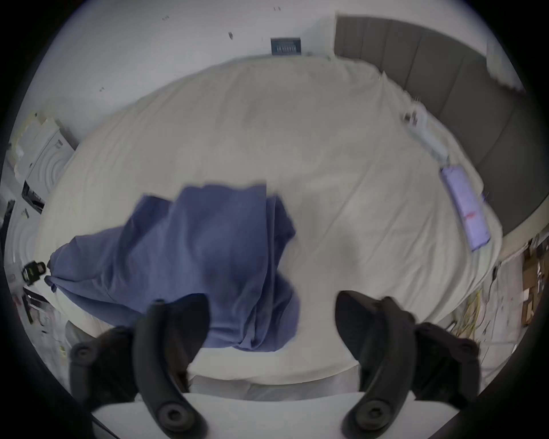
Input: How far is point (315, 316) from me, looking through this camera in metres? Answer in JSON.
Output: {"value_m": 0.138}
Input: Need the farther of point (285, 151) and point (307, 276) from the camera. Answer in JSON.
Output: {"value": "point (285, 151)"}
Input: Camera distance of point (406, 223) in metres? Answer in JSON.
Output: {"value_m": 0.165}
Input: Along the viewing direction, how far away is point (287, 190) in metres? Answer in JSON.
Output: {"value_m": 0.192}
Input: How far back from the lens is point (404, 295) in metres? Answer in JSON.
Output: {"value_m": 0.133}
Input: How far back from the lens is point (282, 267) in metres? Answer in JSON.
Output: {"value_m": 0.159}
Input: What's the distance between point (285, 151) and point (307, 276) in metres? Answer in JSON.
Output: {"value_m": 0.168}
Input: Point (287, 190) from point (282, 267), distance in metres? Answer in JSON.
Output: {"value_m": 0.090}
